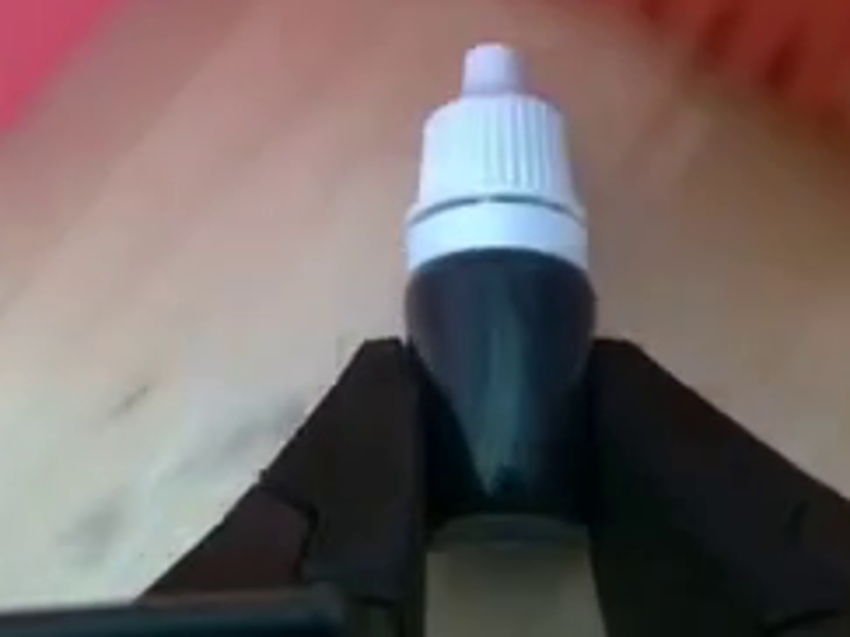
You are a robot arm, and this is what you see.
the small dark bottle depth value: 8.8 centimetres
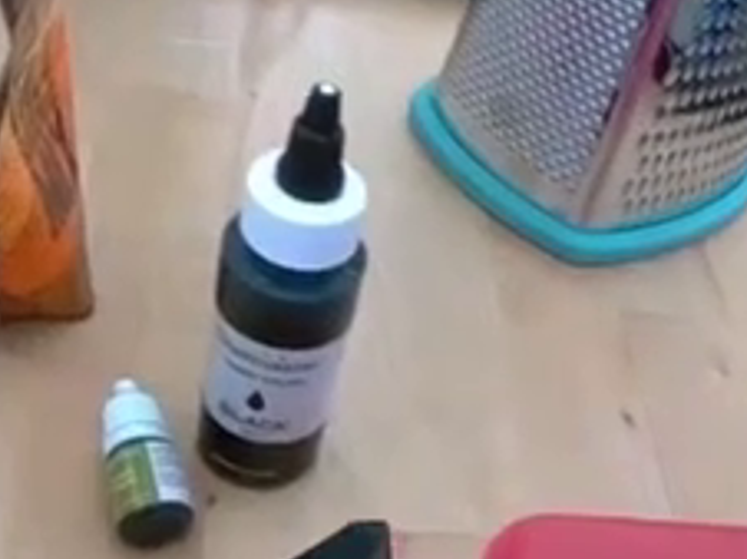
the dark dropper bottle depth value: 24.9 centimetres
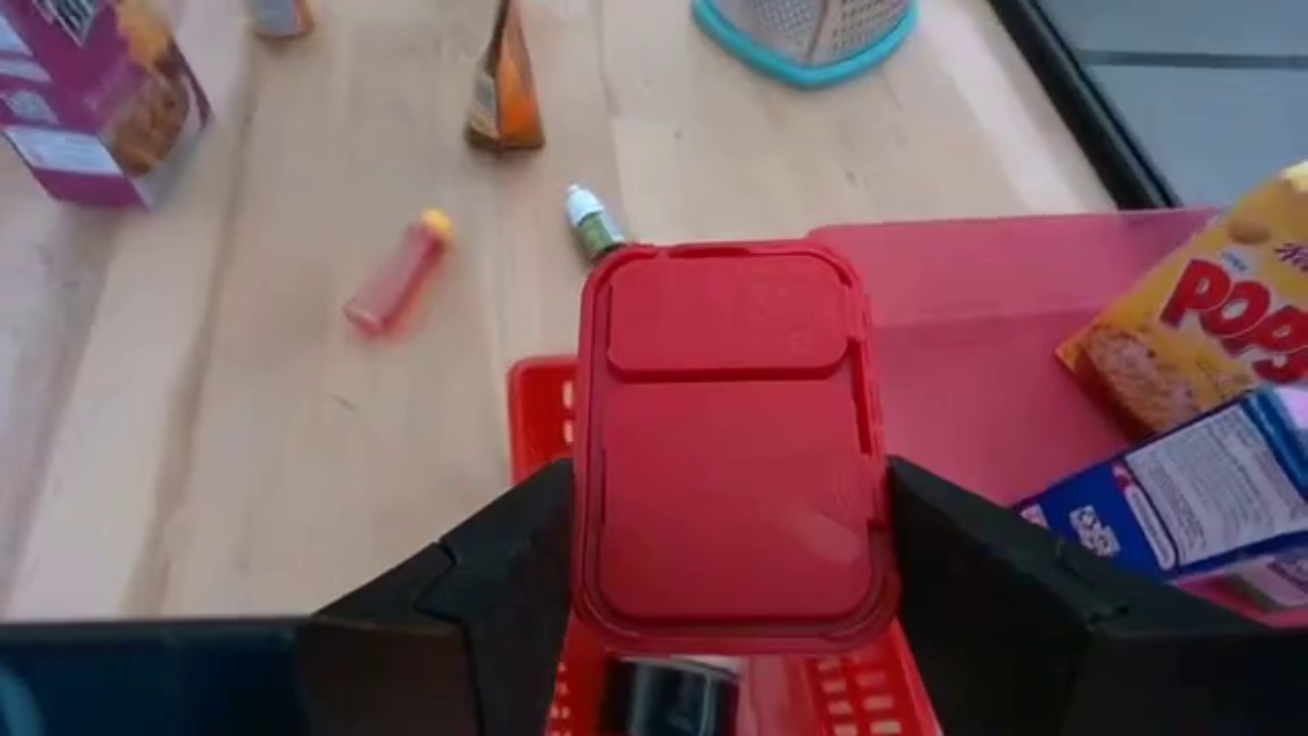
the red-lidded jar depth value: 9.8 centimetres
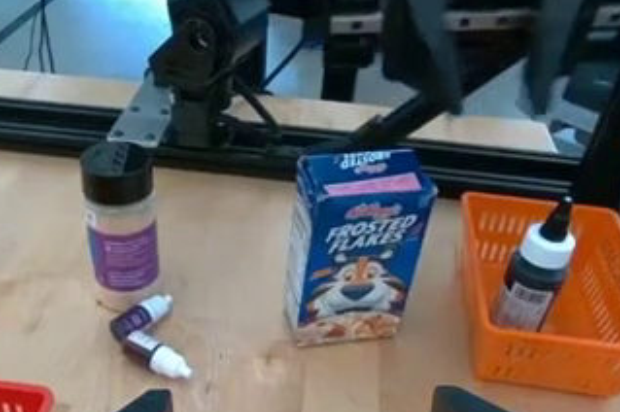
the spice jar depth value: 39.7 centimetres
